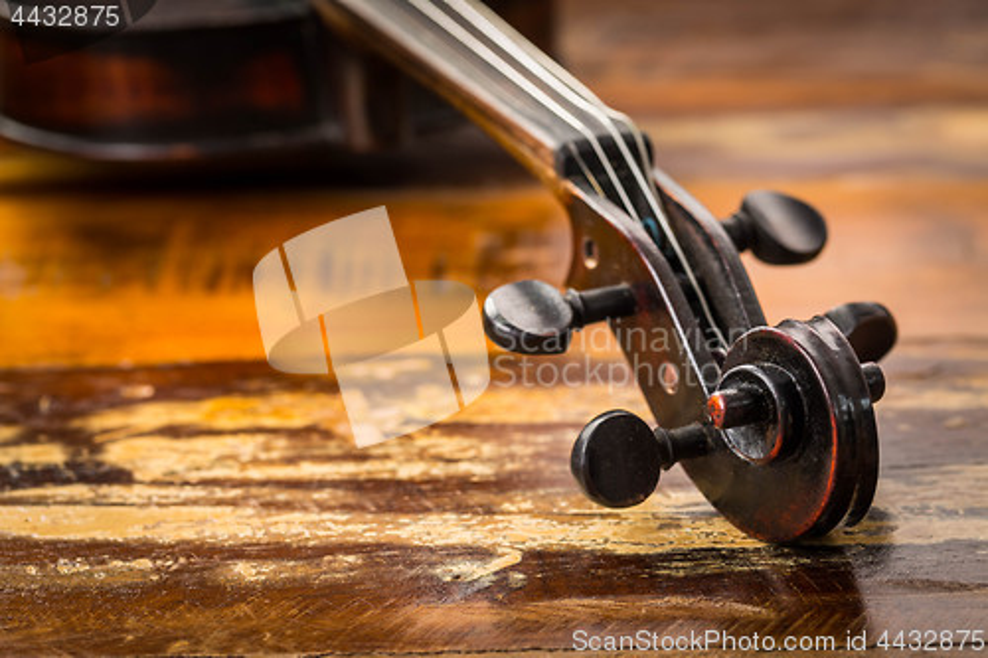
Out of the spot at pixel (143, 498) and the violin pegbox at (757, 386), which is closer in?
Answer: The violin pegbox at (757, 386)
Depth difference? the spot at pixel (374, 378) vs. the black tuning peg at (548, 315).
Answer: Approx. 4.8 inches
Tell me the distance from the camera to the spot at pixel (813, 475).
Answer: Approx. 17.3 inches
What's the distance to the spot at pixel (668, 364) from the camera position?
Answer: Approx. 19.0 inches
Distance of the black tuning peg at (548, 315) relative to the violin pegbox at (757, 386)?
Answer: Approx. 2.2 inches
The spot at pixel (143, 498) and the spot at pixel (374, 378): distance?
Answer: Approx. 3.8 inches
